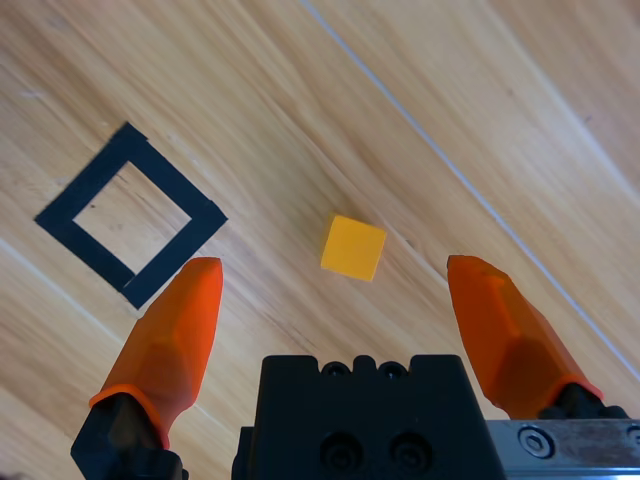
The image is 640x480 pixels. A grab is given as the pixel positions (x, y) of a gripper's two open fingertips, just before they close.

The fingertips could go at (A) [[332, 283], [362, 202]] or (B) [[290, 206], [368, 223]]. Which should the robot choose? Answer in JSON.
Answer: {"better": "A", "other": "finger_hits_object"}

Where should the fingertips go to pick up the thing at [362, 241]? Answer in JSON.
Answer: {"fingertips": [[308, 232], [384, 253]]}

